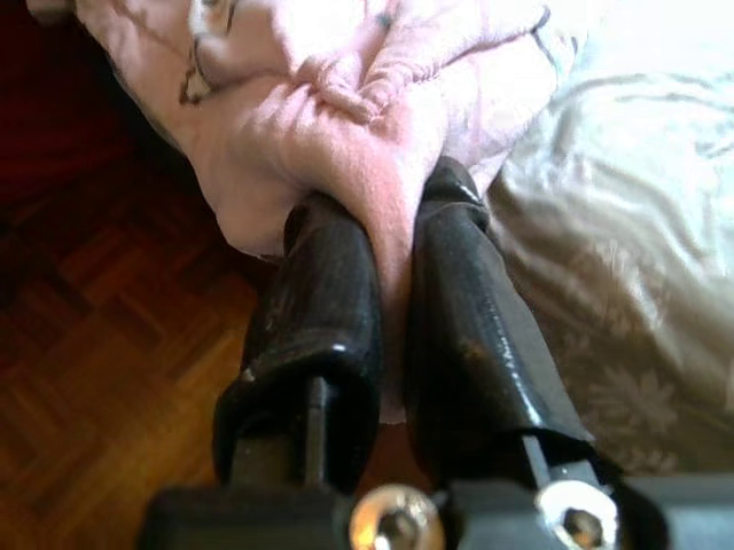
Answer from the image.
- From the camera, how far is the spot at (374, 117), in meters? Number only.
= 0.076
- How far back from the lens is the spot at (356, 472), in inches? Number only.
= 3.1
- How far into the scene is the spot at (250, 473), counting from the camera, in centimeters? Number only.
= 6.7
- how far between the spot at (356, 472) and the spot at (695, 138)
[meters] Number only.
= 0.548
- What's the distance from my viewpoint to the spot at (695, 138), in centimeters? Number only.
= 46.8
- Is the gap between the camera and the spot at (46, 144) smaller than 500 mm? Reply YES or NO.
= NO
